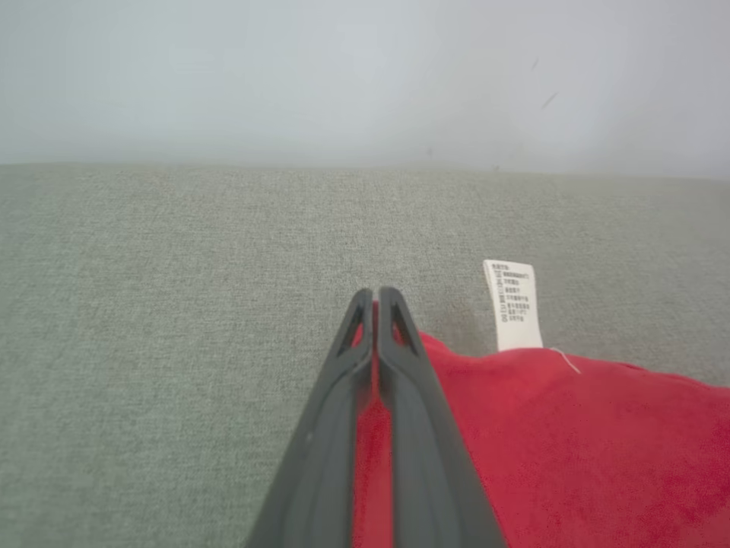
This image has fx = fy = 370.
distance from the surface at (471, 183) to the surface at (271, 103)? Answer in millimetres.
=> 215
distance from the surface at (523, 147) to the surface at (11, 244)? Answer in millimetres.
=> 468
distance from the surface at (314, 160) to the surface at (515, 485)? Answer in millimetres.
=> 372
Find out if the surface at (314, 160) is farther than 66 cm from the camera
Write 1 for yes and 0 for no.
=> 0
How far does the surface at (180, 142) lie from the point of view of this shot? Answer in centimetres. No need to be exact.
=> 39
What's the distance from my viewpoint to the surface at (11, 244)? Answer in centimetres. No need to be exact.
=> 20
